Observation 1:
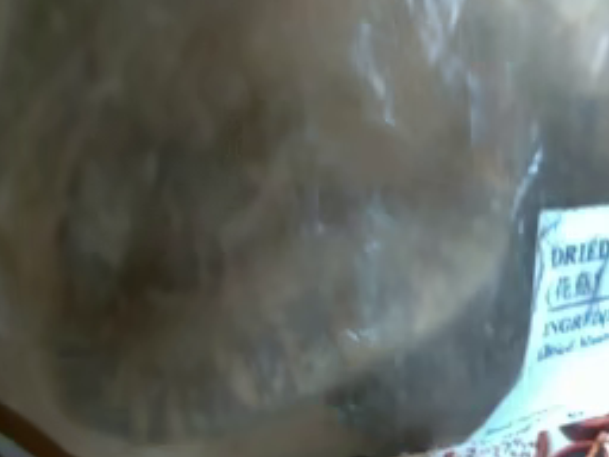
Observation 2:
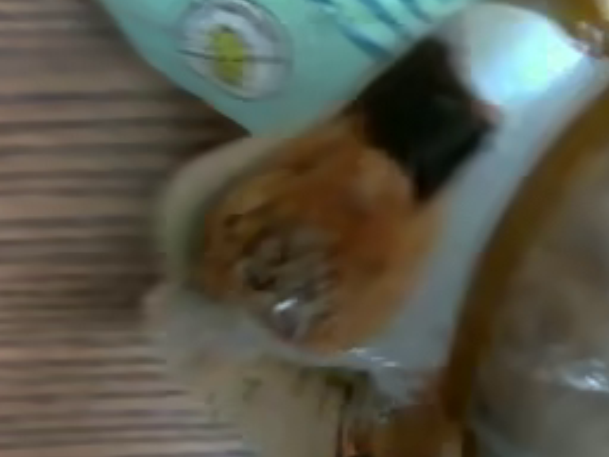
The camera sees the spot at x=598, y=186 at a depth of 9.9 centimetres.
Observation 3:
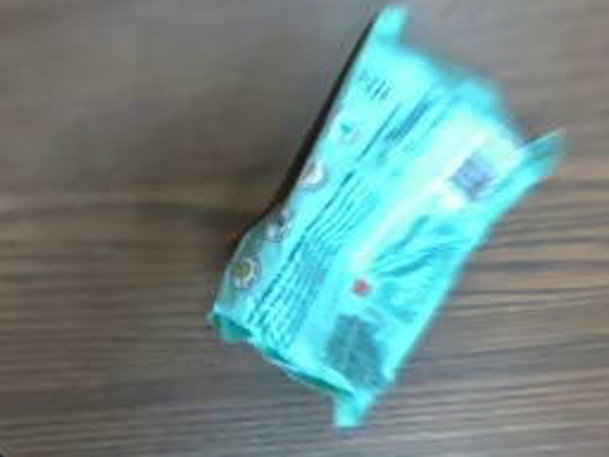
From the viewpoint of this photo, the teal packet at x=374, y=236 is 26.2 centimetres away.
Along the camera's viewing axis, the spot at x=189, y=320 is 29.4 centimetres out.
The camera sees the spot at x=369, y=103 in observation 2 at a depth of 8.8 centimetres.
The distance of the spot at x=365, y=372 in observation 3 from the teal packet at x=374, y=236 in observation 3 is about 4.7 centimetres.
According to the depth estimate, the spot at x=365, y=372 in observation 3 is 26.5 centimetres from the camera.
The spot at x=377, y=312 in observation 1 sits 12.0 centimetres from the camera.
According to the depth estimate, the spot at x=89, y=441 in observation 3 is 30.2 centimetres from the camera.
